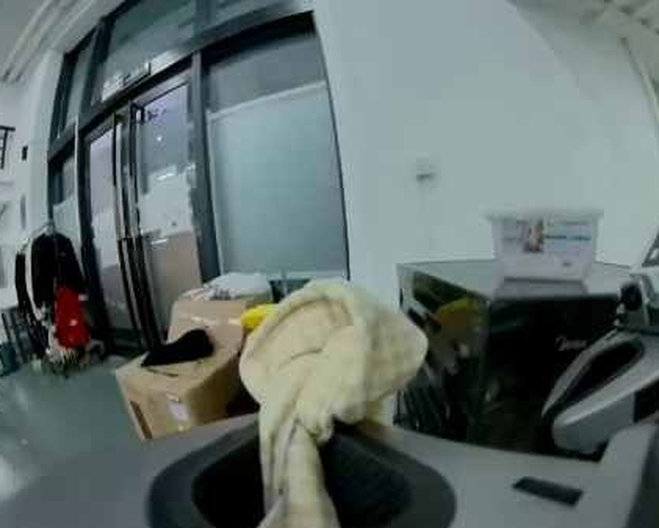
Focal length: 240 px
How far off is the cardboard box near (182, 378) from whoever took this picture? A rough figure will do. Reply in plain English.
As far as I can tell, the cardboard box near (182, 378) is 0.7 m from the camera.
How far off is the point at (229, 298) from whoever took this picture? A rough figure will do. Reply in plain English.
As far as I can tell, the point at (229, 298) is 1.1 m from the camera.
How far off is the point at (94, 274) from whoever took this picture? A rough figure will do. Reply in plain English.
As far as I can tell, the point at (94, 274) is 1.7 m from the camera.
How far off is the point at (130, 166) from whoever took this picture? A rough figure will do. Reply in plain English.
As far as I can tell, the point at (130, 166) is 1.5 m from the camera.
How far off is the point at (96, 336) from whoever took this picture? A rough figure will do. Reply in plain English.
As far as I can tell, the point at (96, 336) is 1.6 m from the camera.
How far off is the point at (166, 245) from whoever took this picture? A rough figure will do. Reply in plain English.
As far as I can tell, the point at (166, 245) is 1.5 m from the camera.
